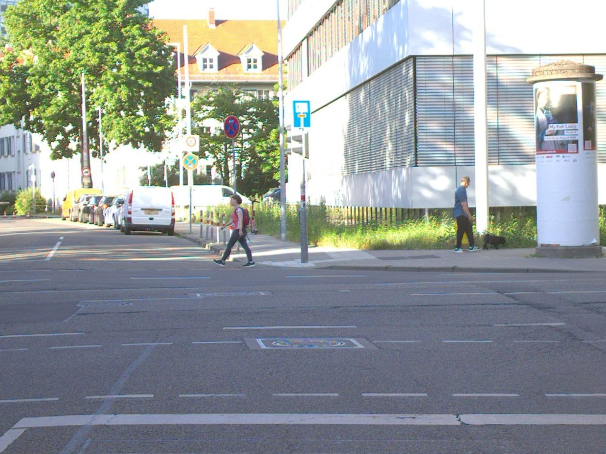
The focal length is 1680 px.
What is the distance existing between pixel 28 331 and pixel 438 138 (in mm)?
28977

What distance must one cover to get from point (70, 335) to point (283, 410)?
6.78 meters

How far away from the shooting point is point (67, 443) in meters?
10.4

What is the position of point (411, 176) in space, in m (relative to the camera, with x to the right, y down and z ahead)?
(3.25, -1.50, 50.23)

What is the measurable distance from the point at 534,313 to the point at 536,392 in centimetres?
726

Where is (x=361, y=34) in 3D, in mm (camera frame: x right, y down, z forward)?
(2224, -7334, 64226)

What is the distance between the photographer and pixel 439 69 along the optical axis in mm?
46939

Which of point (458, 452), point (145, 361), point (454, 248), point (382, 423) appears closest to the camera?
point (458, 452)

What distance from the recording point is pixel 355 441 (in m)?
10.6

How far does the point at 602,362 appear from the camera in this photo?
15356mm

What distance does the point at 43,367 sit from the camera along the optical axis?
1508 cm

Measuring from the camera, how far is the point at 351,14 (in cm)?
6773

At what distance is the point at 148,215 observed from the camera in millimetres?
62846

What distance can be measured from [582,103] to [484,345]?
65.7ft

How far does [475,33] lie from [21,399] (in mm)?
35192

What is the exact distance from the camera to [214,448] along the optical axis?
400 inches

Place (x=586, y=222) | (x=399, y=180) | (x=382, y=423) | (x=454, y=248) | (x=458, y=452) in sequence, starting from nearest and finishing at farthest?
(x=458, y=452) → (x=382, y=423) → (x=586, y=222) → (x=454, y=248) → (x=399, y=180)

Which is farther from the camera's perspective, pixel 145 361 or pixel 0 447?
pixel 145 361

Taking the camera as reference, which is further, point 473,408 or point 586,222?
point 586,222

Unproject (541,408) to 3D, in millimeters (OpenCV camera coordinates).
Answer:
(1729, 1315, 12132)

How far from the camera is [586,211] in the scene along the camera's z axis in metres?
35.9

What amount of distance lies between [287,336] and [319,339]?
0.54m
